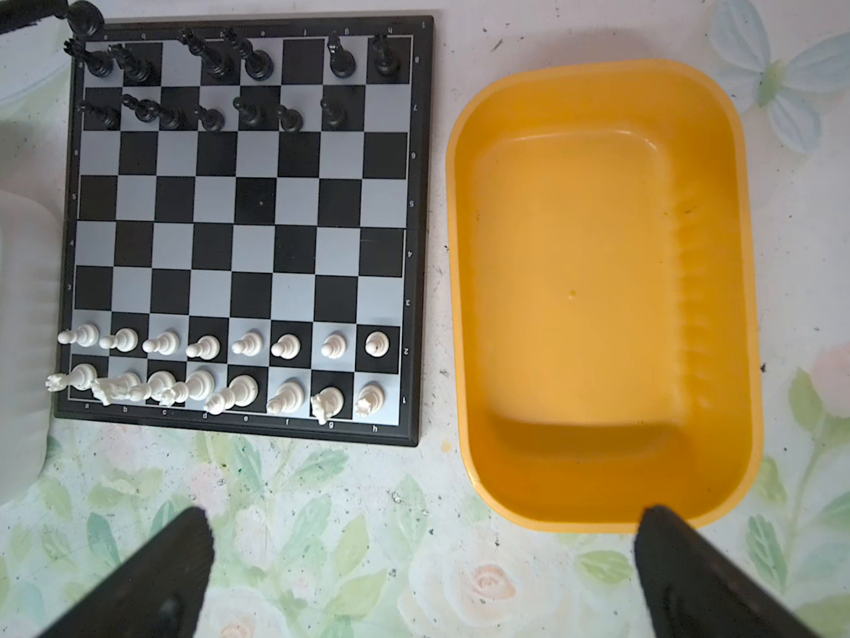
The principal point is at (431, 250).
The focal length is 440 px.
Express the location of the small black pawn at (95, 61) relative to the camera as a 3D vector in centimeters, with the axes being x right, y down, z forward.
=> [-24.4, -15.3, 32.6]
